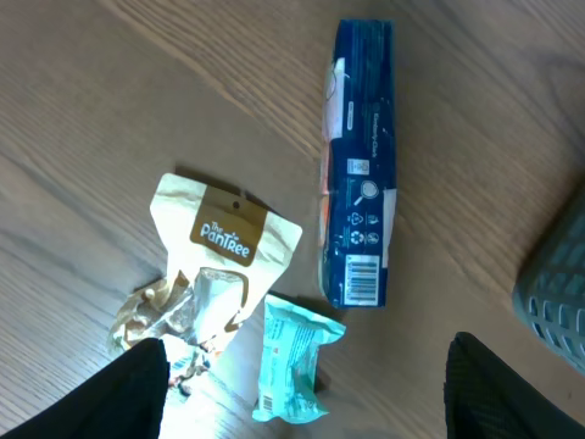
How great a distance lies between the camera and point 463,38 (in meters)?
0.456

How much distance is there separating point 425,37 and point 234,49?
8.50 inches

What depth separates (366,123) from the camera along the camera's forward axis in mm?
371

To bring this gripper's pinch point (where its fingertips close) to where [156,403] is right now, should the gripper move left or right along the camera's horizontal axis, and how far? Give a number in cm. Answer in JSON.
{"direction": "left", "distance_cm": 2.1}

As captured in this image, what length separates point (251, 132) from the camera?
428 millimetres

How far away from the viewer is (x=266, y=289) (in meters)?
0.424

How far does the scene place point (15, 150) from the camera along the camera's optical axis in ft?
1.312

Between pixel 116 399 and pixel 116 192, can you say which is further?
pixel 116 192

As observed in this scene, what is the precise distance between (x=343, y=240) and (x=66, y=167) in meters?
0.297

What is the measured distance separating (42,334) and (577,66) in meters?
0.669

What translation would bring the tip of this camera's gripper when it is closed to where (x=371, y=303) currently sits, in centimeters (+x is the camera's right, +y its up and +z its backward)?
(7.7, -4.2, -27.0)

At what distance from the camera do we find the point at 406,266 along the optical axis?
1.462 ft

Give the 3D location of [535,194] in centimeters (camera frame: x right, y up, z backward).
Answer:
(27.9, 2.9, -46.4)

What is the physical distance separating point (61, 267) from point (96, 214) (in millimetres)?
67

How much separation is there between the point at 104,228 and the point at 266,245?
17.3 centimetres

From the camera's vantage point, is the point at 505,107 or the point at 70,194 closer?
the point at 70,194

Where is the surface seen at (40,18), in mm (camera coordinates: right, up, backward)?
(-266, 212, -404)

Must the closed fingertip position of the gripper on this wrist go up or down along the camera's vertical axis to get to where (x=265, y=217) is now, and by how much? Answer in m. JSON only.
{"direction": "up", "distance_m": 0.036}

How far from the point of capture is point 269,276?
419mm

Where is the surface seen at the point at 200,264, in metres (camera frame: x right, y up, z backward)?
(-0.087, -0.042, -0.371)

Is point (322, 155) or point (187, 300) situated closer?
point (187, 300)

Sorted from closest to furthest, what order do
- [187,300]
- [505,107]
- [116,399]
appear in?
[116,399] → [187,300] → [505,107]

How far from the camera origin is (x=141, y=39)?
41.6cm

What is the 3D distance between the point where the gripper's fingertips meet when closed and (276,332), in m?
0.315

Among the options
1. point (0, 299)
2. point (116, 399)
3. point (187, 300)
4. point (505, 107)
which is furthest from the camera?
point (505, 107)

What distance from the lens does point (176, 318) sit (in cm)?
37.5

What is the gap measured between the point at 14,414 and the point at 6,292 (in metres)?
0.128
